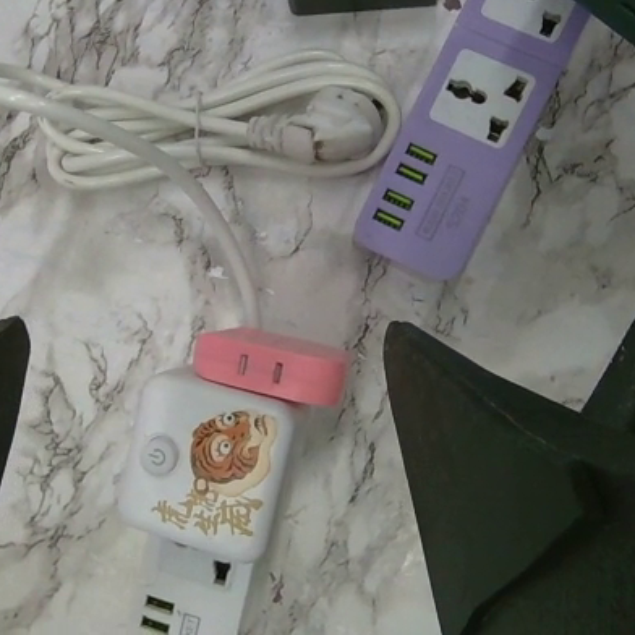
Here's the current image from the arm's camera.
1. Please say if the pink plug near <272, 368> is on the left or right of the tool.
Right.
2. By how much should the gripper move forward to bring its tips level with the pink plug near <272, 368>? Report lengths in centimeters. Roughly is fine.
3cm.
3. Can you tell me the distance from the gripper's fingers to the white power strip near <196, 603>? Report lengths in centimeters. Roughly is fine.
19cm.
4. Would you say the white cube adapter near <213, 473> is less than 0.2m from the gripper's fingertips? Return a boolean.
True
